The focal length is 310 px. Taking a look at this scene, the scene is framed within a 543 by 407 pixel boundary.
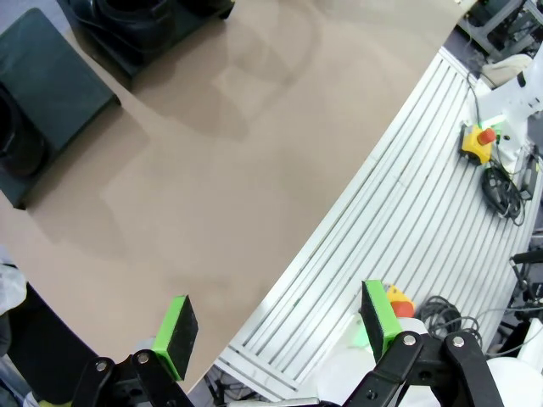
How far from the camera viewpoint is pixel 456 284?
638mm

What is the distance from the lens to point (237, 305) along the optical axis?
0.41 metres

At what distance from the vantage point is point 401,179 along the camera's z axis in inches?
25.78

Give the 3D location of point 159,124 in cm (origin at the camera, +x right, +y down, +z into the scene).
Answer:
(-17.5, -12.8, 43.2)

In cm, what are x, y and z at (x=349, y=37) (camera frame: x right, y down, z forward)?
(14.8, -34.1, 53.6)

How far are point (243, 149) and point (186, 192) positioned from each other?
10.7 cm

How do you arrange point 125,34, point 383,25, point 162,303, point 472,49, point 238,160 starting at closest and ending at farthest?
point 125,34, point 162,303, point 238,160, point 383,25, point 472,49

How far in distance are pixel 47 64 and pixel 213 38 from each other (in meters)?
0.28

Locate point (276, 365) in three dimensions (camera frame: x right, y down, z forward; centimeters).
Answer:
(0.3, 30.0, 53.5)

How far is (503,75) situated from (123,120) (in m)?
2.21

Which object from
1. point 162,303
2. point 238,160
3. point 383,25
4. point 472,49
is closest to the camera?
point 162,303

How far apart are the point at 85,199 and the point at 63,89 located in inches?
6.49

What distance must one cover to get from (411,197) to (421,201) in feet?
0.09

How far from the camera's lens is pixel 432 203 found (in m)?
0.66

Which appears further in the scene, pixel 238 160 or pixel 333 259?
pixel 333 259

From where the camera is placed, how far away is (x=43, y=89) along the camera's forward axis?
0.33m

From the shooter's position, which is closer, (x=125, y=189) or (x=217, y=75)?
(x=125, y=189)

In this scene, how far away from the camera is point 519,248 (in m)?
0.70

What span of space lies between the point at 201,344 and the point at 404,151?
23.18 inches

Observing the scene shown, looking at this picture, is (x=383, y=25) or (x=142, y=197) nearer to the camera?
(x=142, y=197)

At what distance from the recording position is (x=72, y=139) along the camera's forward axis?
350mm

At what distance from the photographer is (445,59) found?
0.77 m

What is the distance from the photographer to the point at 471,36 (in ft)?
5.87
